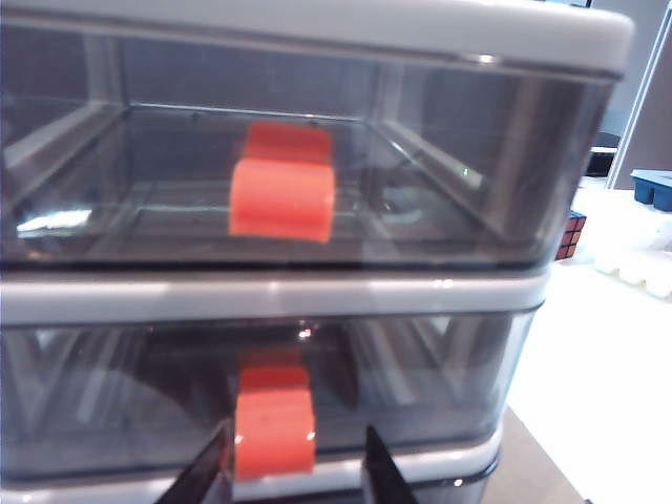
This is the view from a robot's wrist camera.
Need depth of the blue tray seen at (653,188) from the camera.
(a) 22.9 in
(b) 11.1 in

a

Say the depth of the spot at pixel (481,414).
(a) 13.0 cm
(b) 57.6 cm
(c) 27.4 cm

a

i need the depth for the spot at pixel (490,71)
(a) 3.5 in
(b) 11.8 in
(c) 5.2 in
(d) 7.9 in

a

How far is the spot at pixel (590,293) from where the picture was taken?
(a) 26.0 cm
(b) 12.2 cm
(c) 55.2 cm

c

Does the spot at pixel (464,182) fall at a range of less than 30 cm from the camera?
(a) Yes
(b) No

a

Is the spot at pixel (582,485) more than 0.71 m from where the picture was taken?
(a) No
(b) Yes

a

